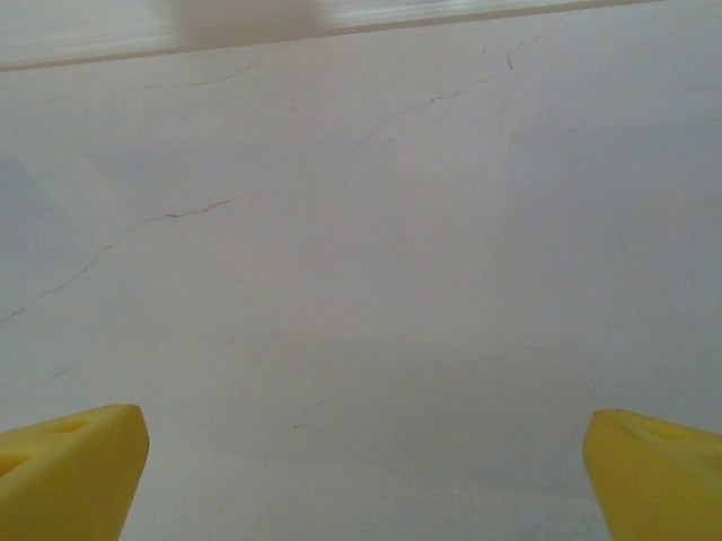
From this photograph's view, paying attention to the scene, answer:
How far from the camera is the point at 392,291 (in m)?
0.21

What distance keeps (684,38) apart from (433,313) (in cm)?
27.3

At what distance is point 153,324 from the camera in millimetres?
218

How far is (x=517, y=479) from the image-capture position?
0.15m

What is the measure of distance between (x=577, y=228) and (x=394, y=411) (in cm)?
12.4

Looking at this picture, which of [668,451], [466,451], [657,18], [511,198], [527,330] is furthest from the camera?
[657,18]

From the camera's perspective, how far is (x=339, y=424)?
17.0 cm

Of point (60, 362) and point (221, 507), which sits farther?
point (60, 362)

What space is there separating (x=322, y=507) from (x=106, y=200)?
0.25m

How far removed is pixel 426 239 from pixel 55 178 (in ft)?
0.92

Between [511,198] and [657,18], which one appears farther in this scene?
[657,18]

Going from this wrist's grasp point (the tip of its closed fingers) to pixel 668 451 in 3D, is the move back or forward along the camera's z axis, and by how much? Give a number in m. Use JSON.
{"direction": "back", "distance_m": 0.022}

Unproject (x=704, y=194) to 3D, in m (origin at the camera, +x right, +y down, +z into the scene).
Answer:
(0.165, -0.036, 0.209)

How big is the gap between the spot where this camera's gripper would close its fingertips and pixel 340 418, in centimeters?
8.1

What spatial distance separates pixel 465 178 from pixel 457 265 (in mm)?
62

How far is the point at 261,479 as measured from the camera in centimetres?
16.2

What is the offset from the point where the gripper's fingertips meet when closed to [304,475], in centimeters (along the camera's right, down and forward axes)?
(-2.1, 4.1, 6.6)

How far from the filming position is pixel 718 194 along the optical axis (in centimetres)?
20.8

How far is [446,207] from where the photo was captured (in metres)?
0.23

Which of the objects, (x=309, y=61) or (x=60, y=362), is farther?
(x=309, y=61)

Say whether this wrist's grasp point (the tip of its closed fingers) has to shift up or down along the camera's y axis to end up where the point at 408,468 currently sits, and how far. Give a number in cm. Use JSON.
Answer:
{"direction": "down", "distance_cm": 3.6}

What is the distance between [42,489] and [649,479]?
0.320 ft

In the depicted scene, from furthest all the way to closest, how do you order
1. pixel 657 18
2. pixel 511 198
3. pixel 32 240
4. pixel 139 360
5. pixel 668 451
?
pixel 657 18 > pixel 32 240 > pixel 511 198 > pixel 139 360 > pixel 668 451

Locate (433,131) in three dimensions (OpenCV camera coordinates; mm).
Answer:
(47, -87, 277)

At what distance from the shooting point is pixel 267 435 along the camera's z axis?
172 mm

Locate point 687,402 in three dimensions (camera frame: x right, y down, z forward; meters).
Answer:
(0.115, 0.046, 0.153)

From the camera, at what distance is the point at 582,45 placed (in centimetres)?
31.0
